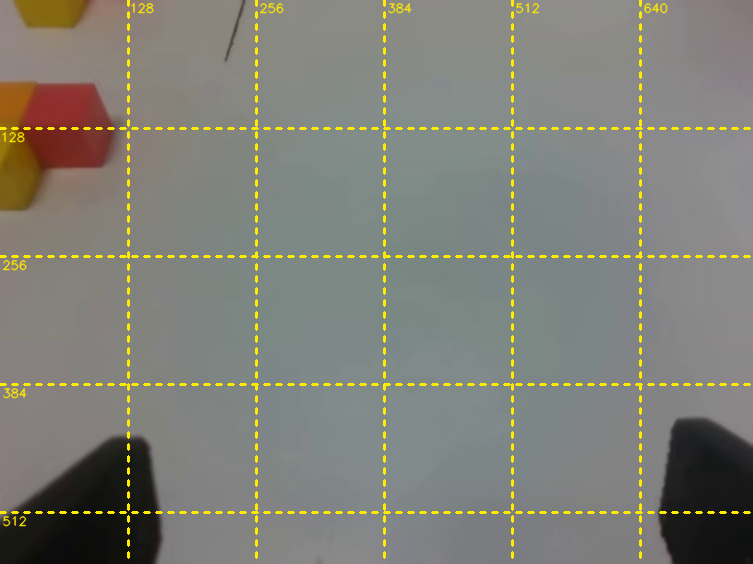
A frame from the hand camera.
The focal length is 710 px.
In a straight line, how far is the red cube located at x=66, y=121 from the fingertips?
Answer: 17 inches
